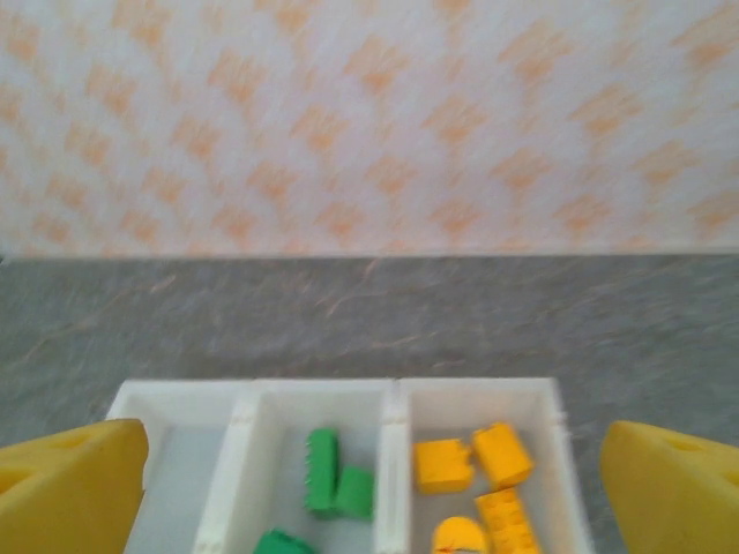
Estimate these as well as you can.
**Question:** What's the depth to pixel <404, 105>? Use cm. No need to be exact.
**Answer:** 45 cm

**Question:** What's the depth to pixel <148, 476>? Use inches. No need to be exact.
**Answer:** 16 in

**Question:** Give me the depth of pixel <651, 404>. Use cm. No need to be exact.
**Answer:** 40 cm

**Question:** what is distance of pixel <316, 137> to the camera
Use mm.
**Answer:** 486 mm

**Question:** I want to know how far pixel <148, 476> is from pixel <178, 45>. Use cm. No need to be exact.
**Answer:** 40 cm

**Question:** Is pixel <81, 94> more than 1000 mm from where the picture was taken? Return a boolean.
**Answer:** false

